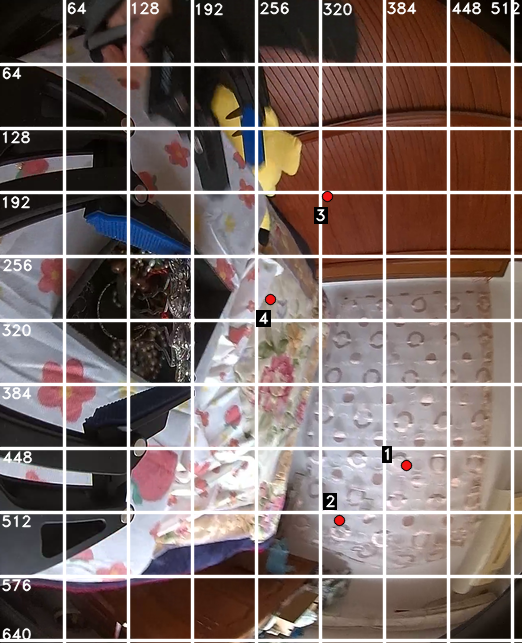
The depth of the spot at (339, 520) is 1297 millimetres.
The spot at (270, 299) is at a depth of 935 millimetres.
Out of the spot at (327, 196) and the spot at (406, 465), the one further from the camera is the spot at (406, 465).
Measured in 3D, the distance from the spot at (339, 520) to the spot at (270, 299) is 1703 millimetres.
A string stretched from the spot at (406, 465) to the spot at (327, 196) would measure 1776 millimetres.
